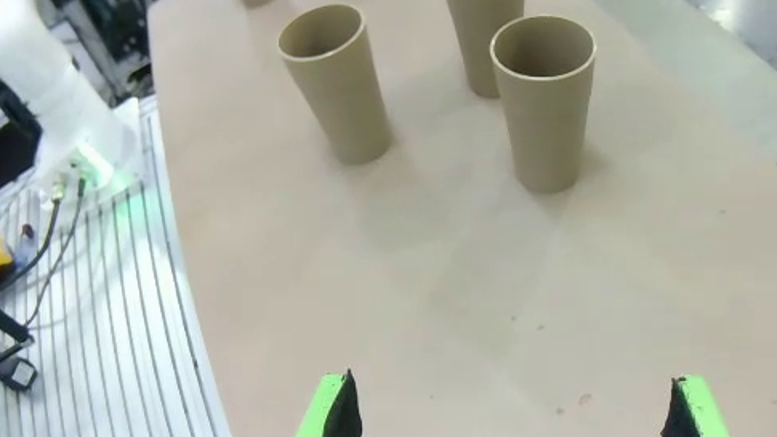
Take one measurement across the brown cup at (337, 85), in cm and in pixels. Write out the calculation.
Actual span ≈ 7.1 cm
Opposite edges: (304, 94), (375, 76)
Span in pixels = √((375 - 304)² + (94 - 76)²) = 73 px
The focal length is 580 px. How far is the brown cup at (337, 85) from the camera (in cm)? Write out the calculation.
Depth = focal length · actual span / span in pixels = 580 · 7.1 / 73 = 56.4 cm
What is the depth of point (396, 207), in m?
0.58
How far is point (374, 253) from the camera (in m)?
0.55
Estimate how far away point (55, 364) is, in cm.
67.9
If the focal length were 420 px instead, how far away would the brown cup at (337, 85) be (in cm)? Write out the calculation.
Depth = focal length · actual span / span in pixels = 420 · 7.1 / 73 = 40.8 cm
